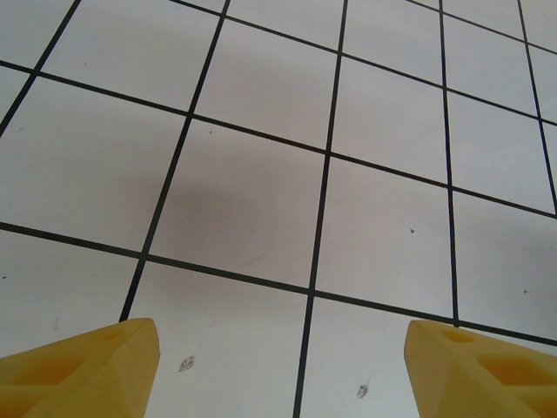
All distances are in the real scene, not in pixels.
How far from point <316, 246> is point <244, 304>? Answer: around 0.06 m
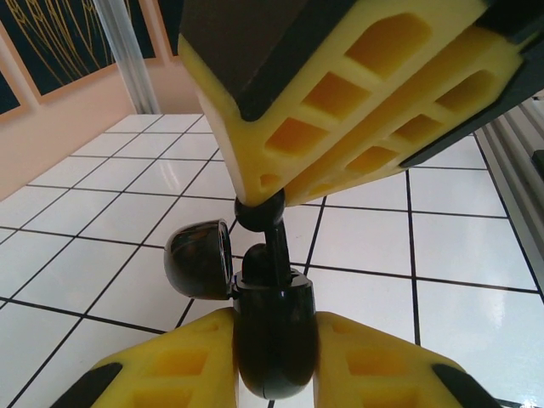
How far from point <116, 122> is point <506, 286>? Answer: around 0.76 m
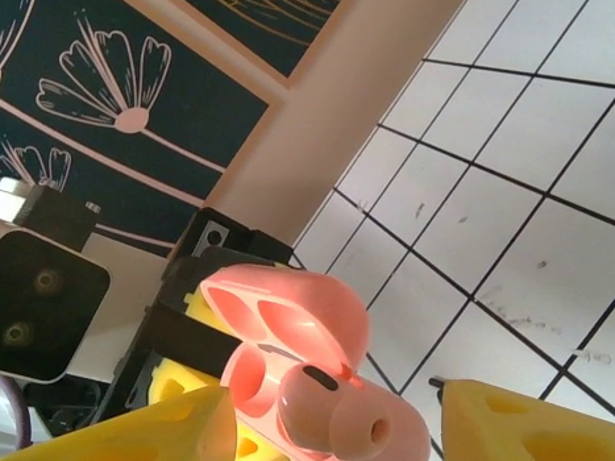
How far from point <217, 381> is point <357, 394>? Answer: around 0.07 m
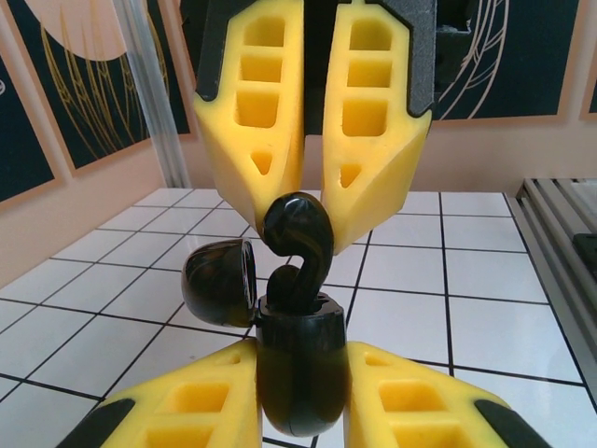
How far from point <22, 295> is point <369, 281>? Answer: around 0.47 m
